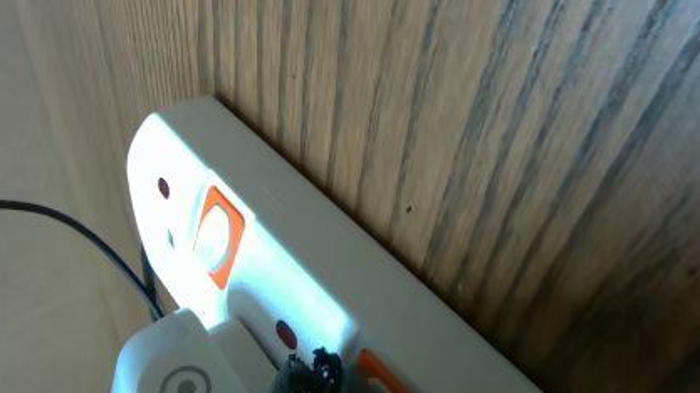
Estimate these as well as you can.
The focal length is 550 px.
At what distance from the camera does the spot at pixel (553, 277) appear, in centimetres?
8.5
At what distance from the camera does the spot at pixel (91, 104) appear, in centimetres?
26.7
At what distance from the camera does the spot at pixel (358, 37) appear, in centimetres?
9.8
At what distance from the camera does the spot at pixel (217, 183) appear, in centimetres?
12.6
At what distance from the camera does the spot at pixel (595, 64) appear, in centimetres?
6.7
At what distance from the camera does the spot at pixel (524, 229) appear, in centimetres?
8.6
